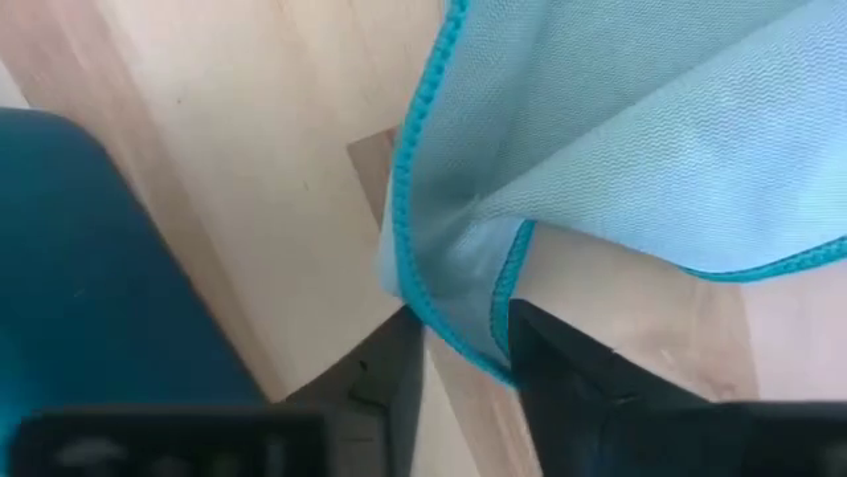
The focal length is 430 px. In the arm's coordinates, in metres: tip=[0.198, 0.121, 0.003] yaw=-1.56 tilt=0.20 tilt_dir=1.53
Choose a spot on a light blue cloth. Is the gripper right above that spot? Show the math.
Light blue cloth: at (630, 121)
Where the gripper would land: (467, 314)
Offset right in the picture: about 0.033 m
Offset up in the picture: about 0.048 m
Picture right, in the arm's axes = (cos(yaw), sin(yaw)) = (cos(-1.56), sin(-1.56)) = (0.011, -1.000)
Picture up, in the arm's axes = (-sin(yaw), cos(yaw)) = (1.000, 0.011)
Move = offset right * picture right + offset up * picture up = 0.033 * (0.011, -1.000) + 0.048 * (1.000, 0.011) = (0.048, -0.032) m
New position = tip + move = (0.198, 0.121) + (0.048, -0.032) = (0.246, 0.089) m
Length of the move = sqrt(0.048^2 + (-0.032)^2) = 0.058 m
Lined up (within 0.02 m)? 0.058 >= 0.02, so no
